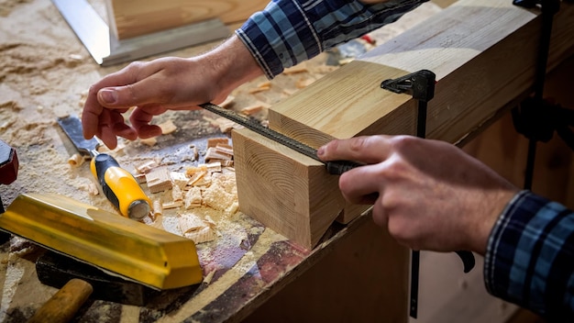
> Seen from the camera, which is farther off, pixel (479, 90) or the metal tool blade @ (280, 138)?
Pixel (479, 90)
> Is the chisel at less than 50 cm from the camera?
Nope
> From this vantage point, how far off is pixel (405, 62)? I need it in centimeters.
Approximately 121.5 cm
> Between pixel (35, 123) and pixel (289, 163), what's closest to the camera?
Pixel (289, 163)
